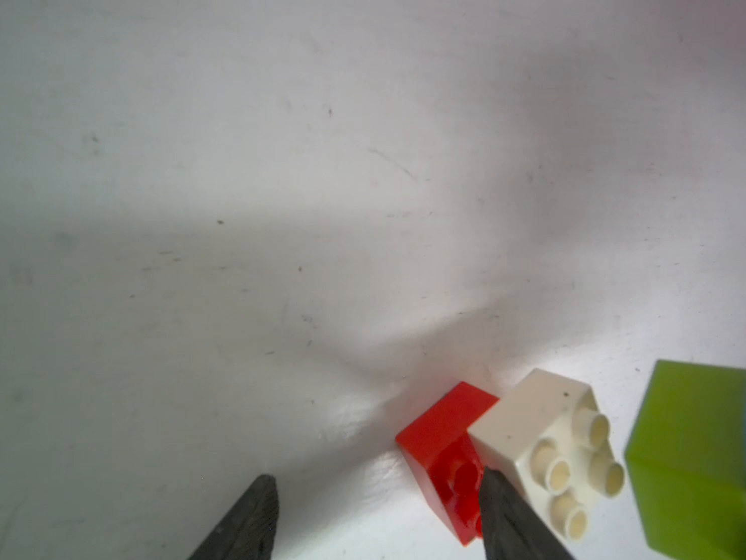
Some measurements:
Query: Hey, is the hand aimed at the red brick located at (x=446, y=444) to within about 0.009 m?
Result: No.
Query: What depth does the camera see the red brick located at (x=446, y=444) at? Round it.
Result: 0.09 m.
